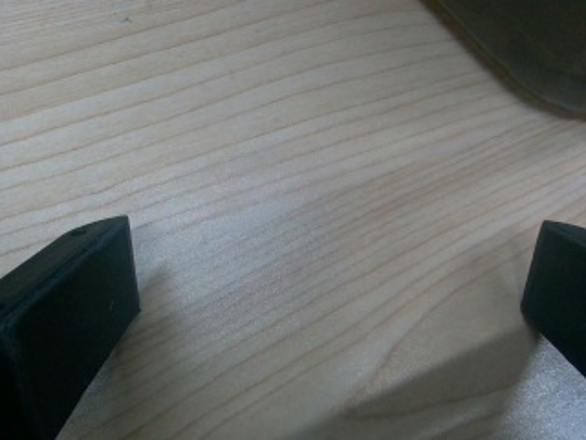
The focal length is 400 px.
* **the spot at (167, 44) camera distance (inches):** 5.3
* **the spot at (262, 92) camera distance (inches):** 4.9
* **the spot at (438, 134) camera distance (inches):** 4.7
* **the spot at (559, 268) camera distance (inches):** 2.9
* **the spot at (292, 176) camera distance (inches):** 4.5
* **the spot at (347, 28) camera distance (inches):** 5.4
